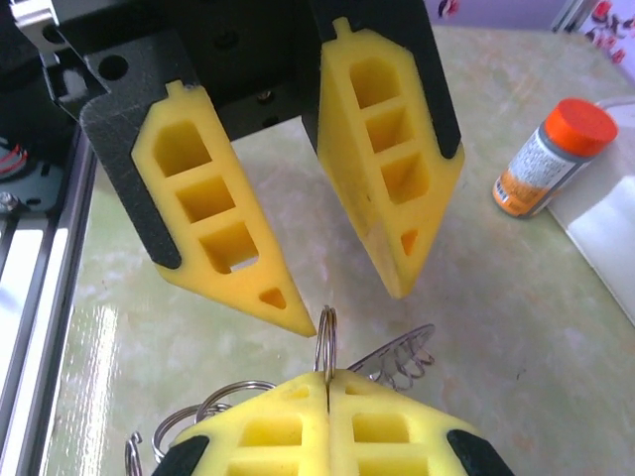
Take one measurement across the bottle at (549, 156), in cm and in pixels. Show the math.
Physical size: about 4.8 cm
Opposite edges: (531, 138), (571, 178)
Size in pixels = sqrt((571 - 531)^2 + (178 - 138)^2) = 57 px
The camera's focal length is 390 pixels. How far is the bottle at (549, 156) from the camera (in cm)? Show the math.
Distance from the camera = focal length * physical size / size in pixels = 390 * 4.8 / 57 = 32.8 cm
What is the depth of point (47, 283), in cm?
28.9
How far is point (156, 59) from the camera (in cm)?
8.5
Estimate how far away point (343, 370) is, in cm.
9.0
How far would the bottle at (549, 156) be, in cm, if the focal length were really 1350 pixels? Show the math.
Distance from the camera = focal length * physical size / size in pixels = 1350 * 4.8 / 57 = 113.7 cm
